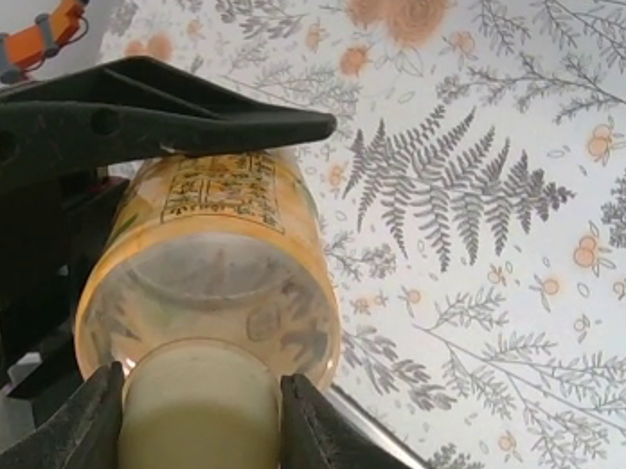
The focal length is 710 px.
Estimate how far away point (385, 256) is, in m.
0.480
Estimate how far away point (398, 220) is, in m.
0.473
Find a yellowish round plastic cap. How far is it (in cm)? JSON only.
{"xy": [200, 444], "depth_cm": 12.8}
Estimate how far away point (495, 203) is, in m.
0.422
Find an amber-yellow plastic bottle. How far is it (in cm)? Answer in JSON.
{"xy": [207, 293], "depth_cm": 16.1}
